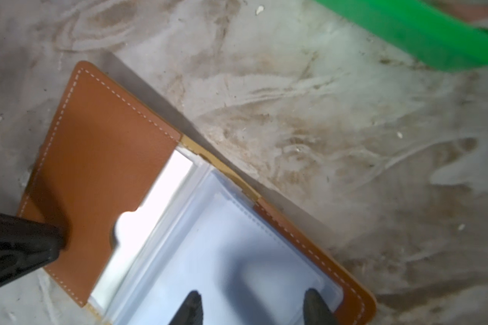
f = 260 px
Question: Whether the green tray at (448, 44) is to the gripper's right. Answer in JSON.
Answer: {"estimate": true}

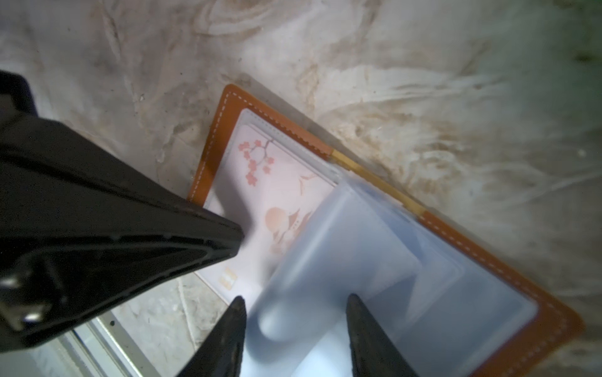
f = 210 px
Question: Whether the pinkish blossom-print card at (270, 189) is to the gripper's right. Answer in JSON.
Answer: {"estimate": false}

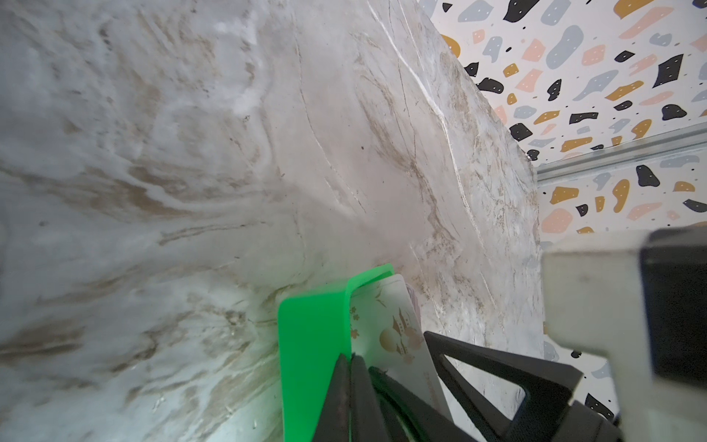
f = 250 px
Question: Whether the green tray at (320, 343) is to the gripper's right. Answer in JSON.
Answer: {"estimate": false}

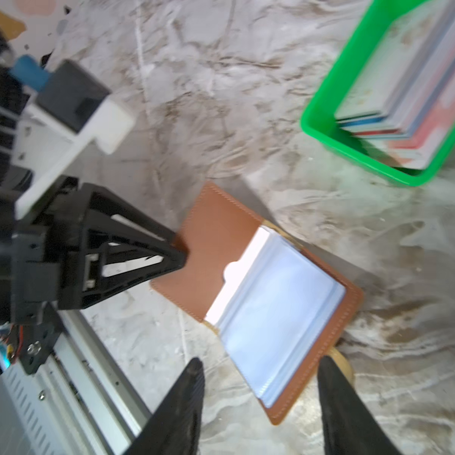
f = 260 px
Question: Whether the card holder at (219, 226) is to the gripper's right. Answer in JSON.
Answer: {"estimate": false}

